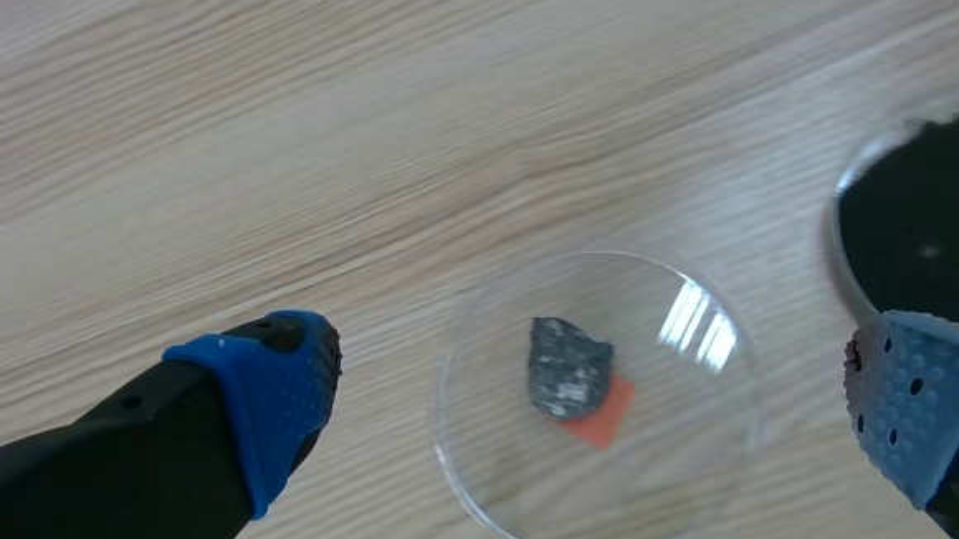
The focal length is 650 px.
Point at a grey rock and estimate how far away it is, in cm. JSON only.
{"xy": [571, 362], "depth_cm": 17.5}
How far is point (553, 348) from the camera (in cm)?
17.7
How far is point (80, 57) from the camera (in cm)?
27.1
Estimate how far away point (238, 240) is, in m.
0.230
